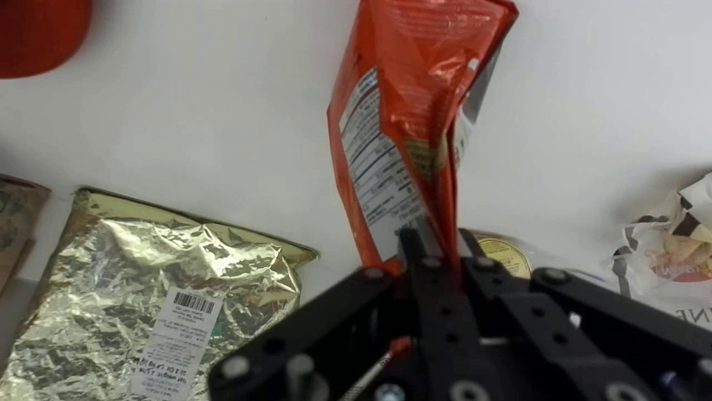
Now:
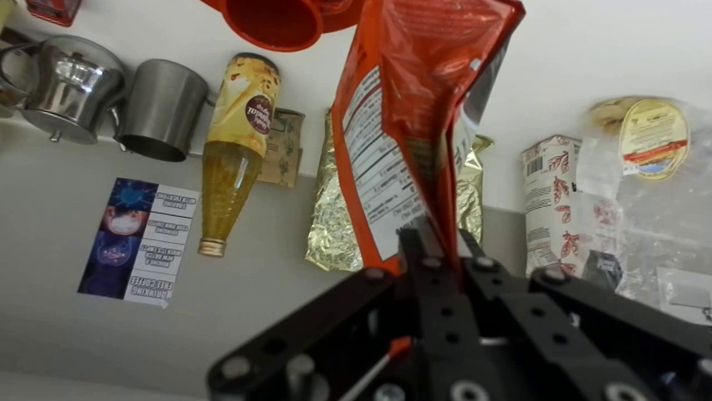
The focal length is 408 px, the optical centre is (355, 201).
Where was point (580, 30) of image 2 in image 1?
hidden
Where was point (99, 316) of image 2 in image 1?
out of view
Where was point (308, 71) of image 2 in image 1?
[22, 132]
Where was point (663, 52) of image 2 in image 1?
[509, 189]
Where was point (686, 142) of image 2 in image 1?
hidden
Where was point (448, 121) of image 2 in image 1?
moved
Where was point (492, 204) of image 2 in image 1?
hidden
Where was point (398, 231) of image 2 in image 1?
moved
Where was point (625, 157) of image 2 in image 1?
hidden
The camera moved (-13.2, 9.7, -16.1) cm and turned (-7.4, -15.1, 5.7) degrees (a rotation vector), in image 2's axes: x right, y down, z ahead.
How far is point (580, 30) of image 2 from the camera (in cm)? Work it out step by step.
Match in image 1: hidden, so can't triangulate
Depth by eye: about 43.7 cm
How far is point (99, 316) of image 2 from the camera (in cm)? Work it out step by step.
Match in image 1: out of view, so can't triangulate
Depth by eye: about 59.6 cm
